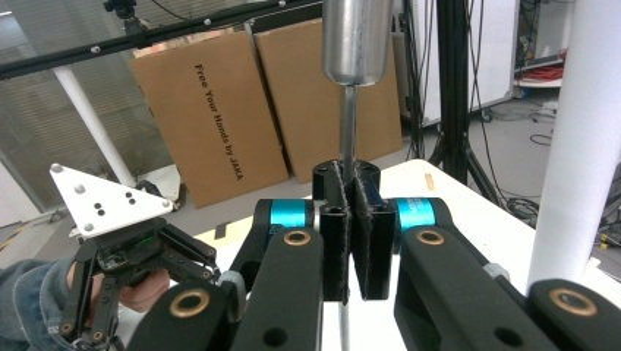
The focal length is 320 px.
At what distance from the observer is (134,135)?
2547 millimetres

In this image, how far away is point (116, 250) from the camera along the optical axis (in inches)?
10.64

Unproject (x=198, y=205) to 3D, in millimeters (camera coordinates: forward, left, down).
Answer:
(2035, 719, 199)

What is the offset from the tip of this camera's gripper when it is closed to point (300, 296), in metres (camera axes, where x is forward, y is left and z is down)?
(-0.059, 0.011, 0.014)

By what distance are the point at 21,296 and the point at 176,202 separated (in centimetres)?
186.4

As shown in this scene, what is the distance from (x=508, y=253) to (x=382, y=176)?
289 mm

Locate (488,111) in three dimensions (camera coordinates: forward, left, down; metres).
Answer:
(2.419, -1.354, -0.478)

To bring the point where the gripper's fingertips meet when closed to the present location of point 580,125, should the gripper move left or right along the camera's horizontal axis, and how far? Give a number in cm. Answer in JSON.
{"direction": "right", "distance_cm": 7.7}

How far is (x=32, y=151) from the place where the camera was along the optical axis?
7.767 ft

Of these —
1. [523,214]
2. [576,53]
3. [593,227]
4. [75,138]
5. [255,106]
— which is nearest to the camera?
[576,53]

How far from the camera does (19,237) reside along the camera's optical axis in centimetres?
230.4

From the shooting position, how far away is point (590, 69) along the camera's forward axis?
9.3 cm

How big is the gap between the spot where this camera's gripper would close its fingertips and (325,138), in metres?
1.892

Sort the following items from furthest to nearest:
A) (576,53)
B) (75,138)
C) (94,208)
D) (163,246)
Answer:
(75,138), (163,246), (94,208), (576,53)

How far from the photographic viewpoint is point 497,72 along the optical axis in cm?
227.0

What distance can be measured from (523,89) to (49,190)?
382.7 cm

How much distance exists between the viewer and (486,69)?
7.327ft

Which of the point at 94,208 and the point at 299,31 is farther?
the point at 299,31

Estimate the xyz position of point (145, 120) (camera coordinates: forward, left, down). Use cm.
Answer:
(252.9, 131.8, -42.9)

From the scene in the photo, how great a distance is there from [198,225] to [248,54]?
40.32 inches

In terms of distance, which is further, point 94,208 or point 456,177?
point 456,177

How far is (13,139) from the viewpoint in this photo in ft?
7.556

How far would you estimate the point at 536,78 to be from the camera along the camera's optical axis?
2405 mm

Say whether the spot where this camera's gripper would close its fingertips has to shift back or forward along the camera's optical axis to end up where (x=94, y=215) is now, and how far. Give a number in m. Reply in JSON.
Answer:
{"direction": "forward", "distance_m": 0.131}

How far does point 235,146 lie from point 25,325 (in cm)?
164.7

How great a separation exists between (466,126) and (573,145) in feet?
4.606

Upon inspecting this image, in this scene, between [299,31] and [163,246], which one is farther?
[299,31]
